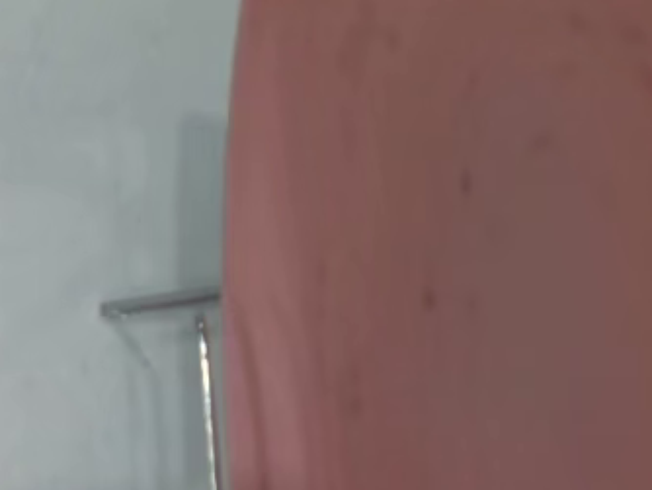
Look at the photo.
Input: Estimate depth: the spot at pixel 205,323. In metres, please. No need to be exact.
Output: Around 0.34m.
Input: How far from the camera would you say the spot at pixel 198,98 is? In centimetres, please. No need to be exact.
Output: It's 36cm away.
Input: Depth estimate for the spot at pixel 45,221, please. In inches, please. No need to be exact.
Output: 13in.
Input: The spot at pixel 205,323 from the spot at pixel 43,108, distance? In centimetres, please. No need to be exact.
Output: About 8cm apart.
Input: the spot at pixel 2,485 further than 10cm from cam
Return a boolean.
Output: True
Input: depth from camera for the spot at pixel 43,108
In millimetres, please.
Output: It's about 341mm away.
